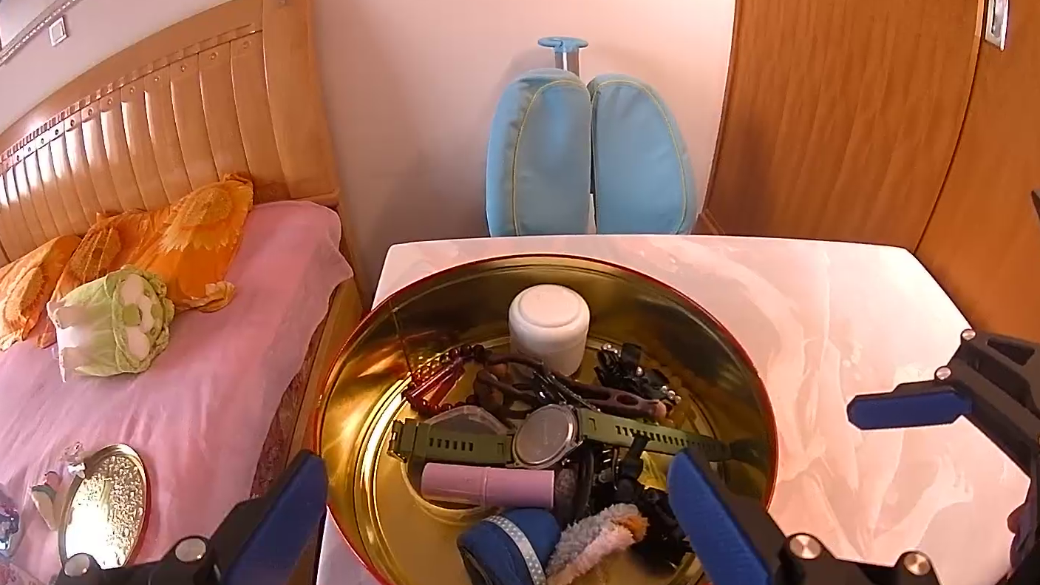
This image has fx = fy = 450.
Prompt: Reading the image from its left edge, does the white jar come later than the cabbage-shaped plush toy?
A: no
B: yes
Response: B

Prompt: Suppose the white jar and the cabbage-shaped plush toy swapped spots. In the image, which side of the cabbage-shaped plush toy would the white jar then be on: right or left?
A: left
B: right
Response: A

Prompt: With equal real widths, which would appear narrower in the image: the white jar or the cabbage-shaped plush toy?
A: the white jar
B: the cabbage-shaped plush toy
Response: B

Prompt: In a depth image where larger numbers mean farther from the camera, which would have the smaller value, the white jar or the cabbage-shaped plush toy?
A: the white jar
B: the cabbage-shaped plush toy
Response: A

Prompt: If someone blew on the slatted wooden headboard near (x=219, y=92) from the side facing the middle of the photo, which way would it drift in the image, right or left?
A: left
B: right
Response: A

